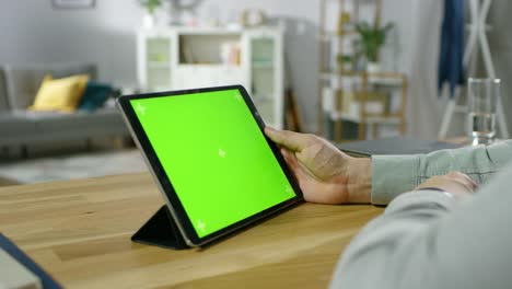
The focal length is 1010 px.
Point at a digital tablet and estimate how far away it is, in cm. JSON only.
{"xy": [211, 160], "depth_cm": 144.6}
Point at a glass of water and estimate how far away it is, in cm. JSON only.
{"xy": [481, 110], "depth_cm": 199.4}
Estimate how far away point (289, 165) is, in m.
1.60
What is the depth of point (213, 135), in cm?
147.7
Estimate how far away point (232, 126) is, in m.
1.52
